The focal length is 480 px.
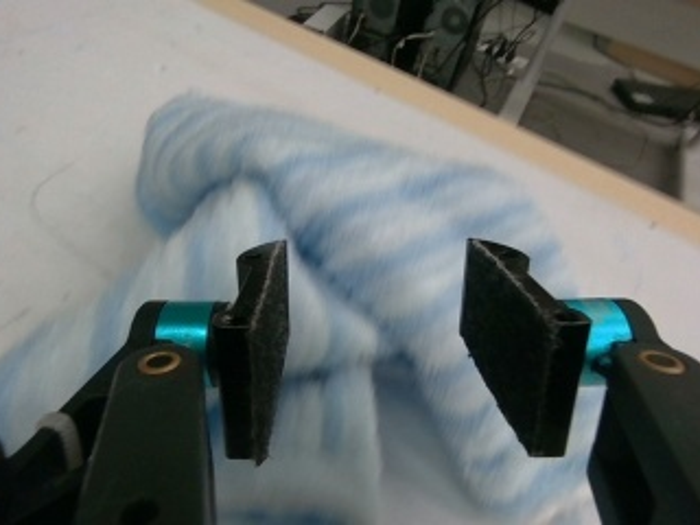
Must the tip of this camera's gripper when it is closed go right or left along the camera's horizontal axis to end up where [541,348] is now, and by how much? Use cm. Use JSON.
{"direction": "right", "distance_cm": 2.6}

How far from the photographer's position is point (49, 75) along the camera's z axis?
285 mm

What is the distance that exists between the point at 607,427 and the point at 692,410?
1.5cm

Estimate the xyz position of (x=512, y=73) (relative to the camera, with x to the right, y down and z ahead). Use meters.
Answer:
(0.626, -0.730, 1.858)

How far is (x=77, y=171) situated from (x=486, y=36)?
2.019 m

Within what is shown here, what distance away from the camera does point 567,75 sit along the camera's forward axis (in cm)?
197.5

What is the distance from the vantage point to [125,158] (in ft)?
0.821

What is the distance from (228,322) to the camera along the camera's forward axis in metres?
0.073

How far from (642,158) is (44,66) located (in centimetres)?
181.4

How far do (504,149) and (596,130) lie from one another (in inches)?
64.53

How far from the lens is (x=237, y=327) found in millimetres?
72

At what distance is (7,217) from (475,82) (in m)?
1.796

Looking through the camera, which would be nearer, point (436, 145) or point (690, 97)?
point (436, 145)

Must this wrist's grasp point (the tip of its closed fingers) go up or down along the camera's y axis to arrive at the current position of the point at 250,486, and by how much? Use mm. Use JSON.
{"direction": "down", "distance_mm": 61}

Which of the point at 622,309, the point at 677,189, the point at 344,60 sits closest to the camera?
the point at 622,309

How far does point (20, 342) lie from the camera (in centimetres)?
17.2

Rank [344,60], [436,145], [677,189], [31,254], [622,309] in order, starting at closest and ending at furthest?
[622,309], [31,254], [436,145], [344,60], [677,189]

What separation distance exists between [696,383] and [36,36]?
397 mm

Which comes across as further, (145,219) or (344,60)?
(344,60)

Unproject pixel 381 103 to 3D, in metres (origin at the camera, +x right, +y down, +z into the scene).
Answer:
(0.022, -0.110, 0.332)

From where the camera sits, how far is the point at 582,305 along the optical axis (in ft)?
0.266

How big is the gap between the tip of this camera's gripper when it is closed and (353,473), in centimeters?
7.7

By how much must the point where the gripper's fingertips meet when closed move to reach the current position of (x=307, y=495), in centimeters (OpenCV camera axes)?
(-1.7, 6.6, 3.5)

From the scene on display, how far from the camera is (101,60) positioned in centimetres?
30.6

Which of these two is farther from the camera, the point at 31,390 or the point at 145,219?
the point at 145,219

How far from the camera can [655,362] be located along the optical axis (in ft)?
0.224

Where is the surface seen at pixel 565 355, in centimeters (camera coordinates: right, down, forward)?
(3.2, 1.4, 7.2)
